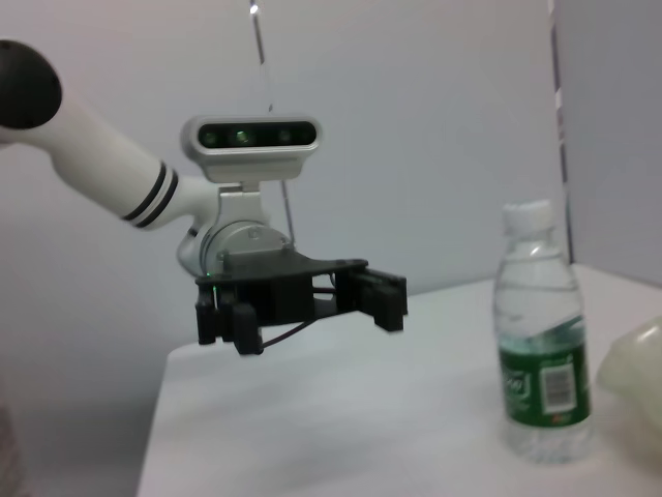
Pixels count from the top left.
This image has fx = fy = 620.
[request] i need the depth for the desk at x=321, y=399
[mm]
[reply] ~605 millimetres
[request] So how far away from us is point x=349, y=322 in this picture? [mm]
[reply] ~826 millimetres
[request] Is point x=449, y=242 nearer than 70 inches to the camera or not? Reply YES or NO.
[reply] YES
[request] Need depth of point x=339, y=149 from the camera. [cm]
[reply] ~86.3 centimetres
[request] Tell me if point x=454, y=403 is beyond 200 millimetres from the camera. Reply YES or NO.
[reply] YES
